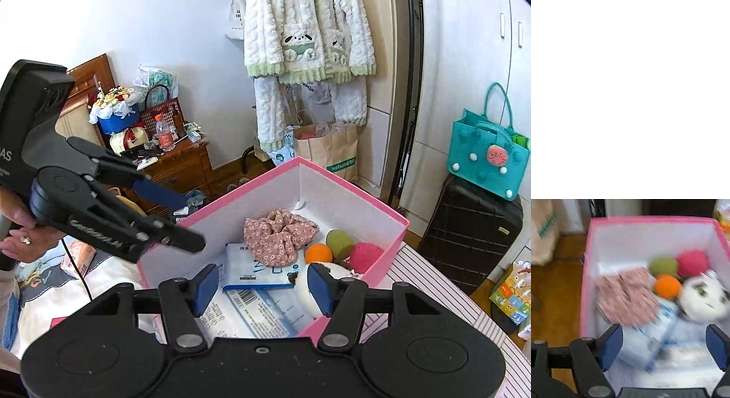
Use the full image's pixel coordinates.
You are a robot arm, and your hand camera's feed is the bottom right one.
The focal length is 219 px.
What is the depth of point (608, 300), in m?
0.30
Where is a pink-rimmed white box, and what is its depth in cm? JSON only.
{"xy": [590, 249], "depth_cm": 29.0}
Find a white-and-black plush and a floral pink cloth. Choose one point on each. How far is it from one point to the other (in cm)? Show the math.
White-and-black plush: pixel (704, 298), depth ≈ 29.3 cm
Floral pink cloth: pixel (625, 296), depth ≈ 31.1 cm
Offset across the image ≈ 11.0 cm
Depth offset = 31.1 − 29.3 = 1.8 cm
Distance = √(offset across the image² + depth offset²) = √(11.0² + 1.8²) = 11.1 cm
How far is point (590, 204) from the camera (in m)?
1.34
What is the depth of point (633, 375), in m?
0.28
